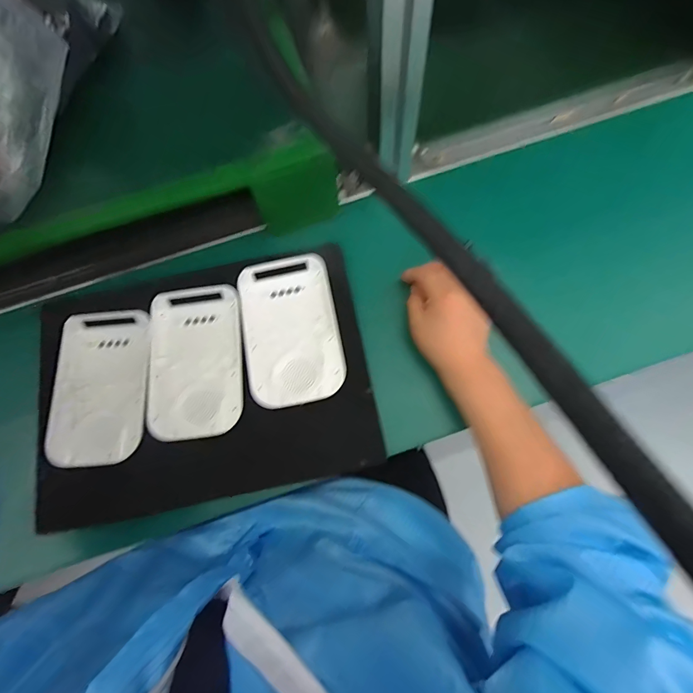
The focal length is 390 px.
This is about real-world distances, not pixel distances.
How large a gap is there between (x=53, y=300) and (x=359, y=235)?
37.3 centimetres

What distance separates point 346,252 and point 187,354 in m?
0.211

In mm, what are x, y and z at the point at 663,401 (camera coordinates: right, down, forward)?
(1123, 197, 1380)

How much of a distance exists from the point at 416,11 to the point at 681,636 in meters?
0.468

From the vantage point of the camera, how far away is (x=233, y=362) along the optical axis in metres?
0.406

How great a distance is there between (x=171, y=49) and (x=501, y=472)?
0.583 metres

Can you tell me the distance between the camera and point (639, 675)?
20.2cm

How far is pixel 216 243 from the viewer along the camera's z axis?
0.470 meters

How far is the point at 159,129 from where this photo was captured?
481 mm

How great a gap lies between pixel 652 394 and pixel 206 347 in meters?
1.573

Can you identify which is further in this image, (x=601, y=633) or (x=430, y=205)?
(x=430, y=205)

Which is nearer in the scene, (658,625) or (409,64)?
(658,625)

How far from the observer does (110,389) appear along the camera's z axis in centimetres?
41.6

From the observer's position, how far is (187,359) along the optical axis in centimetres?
42.4

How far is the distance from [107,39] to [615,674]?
0.689 m

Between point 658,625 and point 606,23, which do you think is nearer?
point 658,625

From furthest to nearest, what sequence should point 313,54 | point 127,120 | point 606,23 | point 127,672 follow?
point 313,54 → point 606,23 → point 127,120 → point 127,672

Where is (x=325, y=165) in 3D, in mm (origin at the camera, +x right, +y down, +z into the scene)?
(-22, -186, 400)

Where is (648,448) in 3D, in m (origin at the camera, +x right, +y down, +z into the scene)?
(1.119, 0.379, 1.444)

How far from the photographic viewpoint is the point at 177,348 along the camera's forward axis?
0.428 m

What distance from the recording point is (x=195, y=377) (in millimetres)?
412

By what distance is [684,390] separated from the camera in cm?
133.1

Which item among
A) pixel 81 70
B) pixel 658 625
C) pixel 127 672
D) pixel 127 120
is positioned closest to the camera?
pixel 127 672
